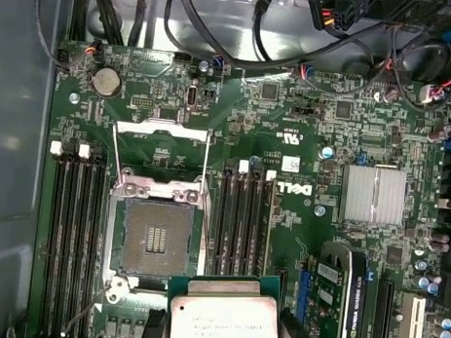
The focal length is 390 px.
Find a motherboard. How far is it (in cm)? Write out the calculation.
Location: (189, 168)
Edges: (41, 199), (446, 242)
Size in the image = √((446 - 41)² + (242 - 199)²) = 407 px
Real size ≈ 30.4 cm
Depth = focal length · real size / size in the image = 390 · 30.4 / 407 = 29.1 cm
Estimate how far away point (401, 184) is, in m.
0.283
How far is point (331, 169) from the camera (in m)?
0.290
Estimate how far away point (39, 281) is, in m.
0.289
